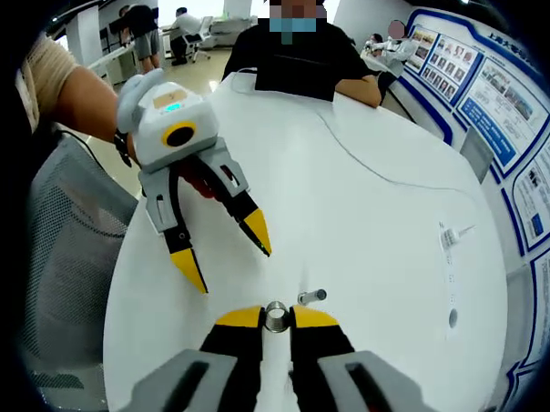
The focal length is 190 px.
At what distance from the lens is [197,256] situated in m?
0.220

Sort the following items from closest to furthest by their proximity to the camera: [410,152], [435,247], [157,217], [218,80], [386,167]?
[157,217] → [435,247] → [386,167] → [410,152] → [218,80]

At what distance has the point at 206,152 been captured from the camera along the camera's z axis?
0.540 ft

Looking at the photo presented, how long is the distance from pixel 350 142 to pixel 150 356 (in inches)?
20.33

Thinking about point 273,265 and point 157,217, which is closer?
point 157,217

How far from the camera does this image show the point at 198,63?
8.051 ft

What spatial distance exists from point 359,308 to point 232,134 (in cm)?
36.2

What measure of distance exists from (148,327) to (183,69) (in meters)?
3.459

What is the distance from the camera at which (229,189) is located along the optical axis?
0.170 m

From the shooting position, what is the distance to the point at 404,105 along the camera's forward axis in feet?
8.303

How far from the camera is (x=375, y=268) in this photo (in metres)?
0.244

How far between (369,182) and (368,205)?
0.183 ft

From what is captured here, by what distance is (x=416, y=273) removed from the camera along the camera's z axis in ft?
0.808

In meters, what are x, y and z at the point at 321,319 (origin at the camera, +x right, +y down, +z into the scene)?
(0.023, 0.055, 0.080)

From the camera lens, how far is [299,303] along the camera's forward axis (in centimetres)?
20.8

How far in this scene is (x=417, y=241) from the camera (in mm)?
280

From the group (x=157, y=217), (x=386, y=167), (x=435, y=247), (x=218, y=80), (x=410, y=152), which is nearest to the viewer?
(x=157, y=217)

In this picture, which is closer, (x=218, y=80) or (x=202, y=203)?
(x=202, y=203)

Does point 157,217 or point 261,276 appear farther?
point 261,276

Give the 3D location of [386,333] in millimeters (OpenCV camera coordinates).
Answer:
(158, 178, 193)

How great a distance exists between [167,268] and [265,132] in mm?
297

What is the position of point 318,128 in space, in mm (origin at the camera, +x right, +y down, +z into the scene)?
(95, -173, 395)

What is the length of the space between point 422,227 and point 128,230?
51.3cm
